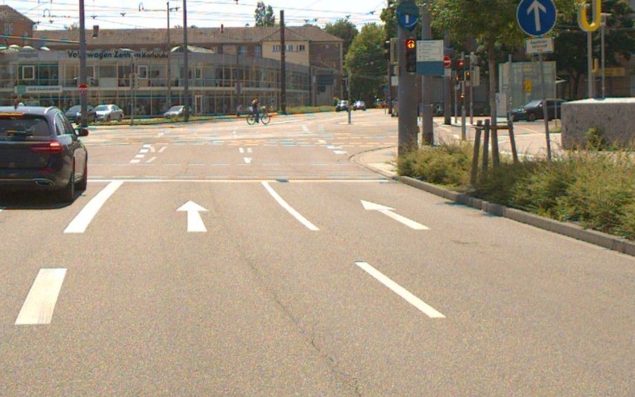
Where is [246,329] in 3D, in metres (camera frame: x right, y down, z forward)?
(-0.51, 0.88, 8.14)

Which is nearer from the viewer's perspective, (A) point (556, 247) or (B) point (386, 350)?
(B) point (386, 350)

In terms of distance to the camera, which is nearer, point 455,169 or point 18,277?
point 18,277

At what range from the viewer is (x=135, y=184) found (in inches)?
910

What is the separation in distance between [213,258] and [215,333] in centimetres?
391

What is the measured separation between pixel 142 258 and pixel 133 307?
2769 millimetres

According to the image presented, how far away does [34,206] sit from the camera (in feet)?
57.3

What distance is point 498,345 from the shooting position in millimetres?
7648

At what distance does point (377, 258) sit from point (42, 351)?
5.33 metres

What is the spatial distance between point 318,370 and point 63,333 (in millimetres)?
1989

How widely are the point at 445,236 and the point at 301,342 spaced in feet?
21.4

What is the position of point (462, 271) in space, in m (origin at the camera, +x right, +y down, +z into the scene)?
(1.37, 0.66, 11.06)

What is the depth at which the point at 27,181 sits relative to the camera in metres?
17.0

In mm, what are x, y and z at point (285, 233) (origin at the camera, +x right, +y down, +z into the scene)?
(-401, 407, 14118)

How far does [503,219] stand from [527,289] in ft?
20.6

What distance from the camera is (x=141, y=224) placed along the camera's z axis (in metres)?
15.0

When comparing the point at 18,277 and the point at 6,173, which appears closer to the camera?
the point at 18,277

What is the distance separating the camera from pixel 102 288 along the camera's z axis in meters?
9.79

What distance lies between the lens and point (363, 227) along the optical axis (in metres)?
14.9

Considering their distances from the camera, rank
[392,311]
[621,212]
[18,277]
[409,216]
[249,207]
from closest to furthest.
[392,311]
[18,277]
[621,212]
[409,216]
[249,207]

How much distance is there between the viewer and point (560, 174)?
52.9 feet

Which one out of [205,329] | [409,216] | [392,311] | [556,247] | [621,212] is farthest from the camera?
[409,216]

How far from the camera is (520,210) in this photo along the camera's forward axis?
1637 cm
